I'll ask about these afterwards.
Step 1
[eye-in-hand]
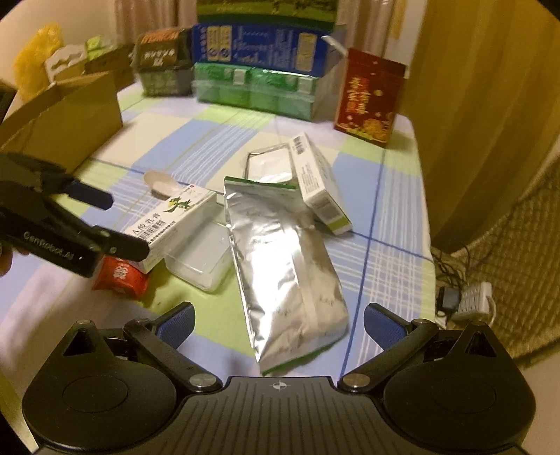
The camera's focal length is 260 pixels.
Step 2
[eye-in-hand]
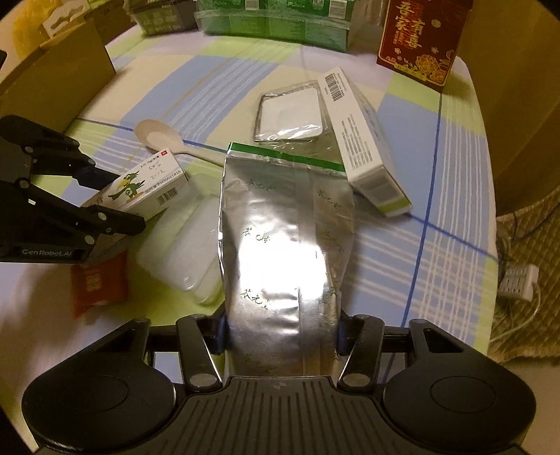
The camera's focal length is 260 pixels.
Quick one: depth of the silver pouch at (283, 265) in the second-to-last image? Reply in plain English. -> The estimated depth of the silver pouch at (283, 265) in the second-to-last image from the camera is 20.5 centimeters.
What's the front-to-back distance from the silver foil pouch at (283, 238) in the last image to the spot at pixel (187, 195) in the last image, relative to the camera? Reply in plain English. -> Seen from the camera, the spot at pixel (187, 195) in the last image lies further off than the silver foil pouch at (283, 238) in the last image by about 10.1 centimeters.
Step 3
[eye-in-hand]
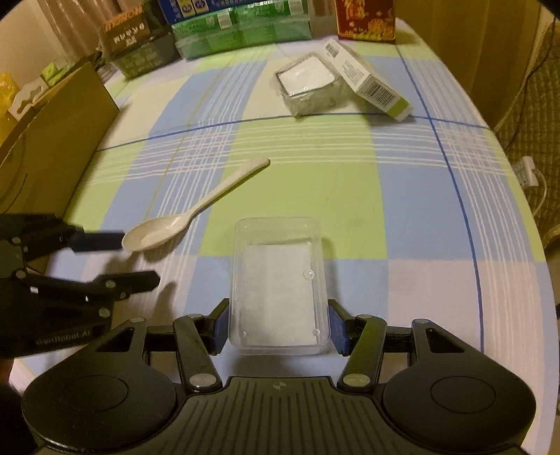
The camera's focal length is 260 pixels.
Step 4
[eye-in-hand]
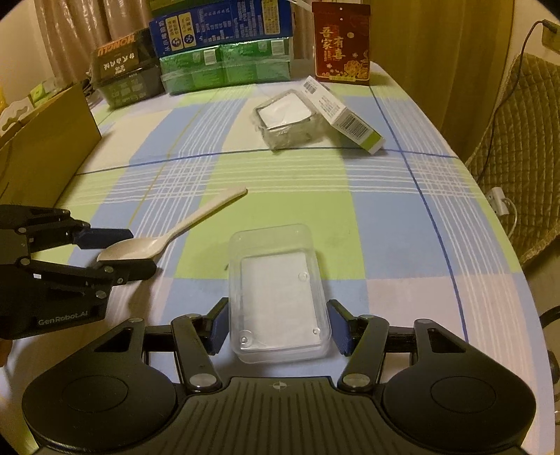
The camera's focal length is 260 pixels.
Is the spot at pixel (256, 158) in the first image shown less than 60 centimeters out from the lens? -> Yep
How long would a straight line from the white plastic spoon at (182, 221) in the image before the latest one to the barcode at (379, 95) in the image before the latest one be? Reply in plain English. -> The estimated distance from the barcode at (379, 95) in the image before the latest one to the white plastic spoon at (182, 221) in the image before the latest one is 22.2 centimeters.
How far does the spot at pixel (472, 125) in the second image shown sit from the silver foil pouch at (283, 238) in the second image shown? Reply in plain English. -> The distance separating the silver foil pouch at (283, 238) in the second image shown and the spot at pixel (472, 125) in the second image shown is roughly 32.9 centimeters.
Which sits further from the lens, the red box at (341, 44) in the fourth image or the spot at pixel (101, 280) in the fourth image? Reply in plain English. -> Between the spot at pixel (101, 280) in the fourth image and the red box at (341, 44) in the fourth image, the greater distance from the camera belongs to the red box at (341, 44) in the fourth image.
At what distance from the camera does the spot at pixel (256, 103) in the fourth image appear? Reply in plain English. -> The z-distance from the camera to the spot at pixel (256, 103) in the fourth image is 38.8 centimeters.
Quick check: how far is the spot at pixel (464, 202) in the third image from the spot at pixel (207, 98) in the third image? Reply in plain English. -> The distance from the spot at pixel (464, 202) in the third image to the spot at pixel (207, 98) in the third image is 35.1 centimeters.
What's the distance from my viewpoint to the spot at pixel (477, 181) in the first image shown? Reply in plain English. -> The range from the camera to the spot at pixel (477, 181) in the first image shown is 60.7 centimeters.
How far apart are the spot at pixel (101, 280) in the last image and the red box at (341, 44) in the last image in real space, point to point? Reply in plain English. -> As the crow flies, the spot at pixel (101, 280) in the last image to the red box at (341, 44) in the last image is 48.5 centimeters.
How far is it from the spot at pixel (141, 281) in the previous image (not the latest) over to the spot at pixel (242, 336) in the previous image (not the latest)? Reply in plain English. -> The straight-line distance between the spot at pixel (141, 281) in the previous image (not the latest) and the spot at pixel (242, 336) in the previous image (not the latest) is 8.4 centimeters.
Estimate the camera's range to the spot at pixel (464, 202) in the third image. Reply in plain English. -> The spot at pixel (464, 202) in the third image is at a depth of 18.7 centimeters.
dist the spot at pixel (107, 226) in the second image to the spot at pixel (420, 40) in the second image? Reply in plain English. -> Measured point to point, the spot at pixel (107, 226) in the second image and the spot at pixel (420, 40) in the second image are 39.3 centimeters apart.
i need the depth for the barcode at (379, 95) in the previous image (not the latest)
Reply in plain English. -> The barcode at (379, 95) in the previous image (not the latest) lies at roughly 20.9 centimeters from the camera.
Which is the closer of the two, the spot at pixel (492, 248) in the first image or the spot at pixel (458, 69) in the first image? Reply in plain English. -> Between the spot at pixel (492, 248) in the first image and the spot at pixel (458, 69) in the first image, the lens is nearest to the spot at pixel (458, 69) in the first image.
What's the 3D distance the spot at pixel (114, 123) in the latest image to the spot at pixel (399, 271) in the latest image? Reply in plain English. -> distance from the spot at pixel (114, 123) in the latest image to the spot at pixel (399, 271) in the latest image is roughly 57.5 centimeters
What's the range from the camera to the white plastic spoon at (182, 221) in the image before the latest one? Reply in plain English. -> Seen from the camera, the white plastic spoon at (182, 221) in the image before the latest one lies at a depth of 22.8 centimeters.
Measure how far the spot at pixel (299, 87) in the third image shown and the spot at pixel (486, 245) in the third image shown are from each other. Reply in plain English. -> The vector from the spot at pixel (299, 87) in the third image shown to the spot at pixel (486, 245) in the third image shown has a length of 24.3 centimeters.
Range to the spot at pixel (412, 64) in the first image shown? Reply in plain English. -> Relative to the camera, the spot at pixel (412, 64) in the first image shown sits at a depth of 45.8 centimeters.
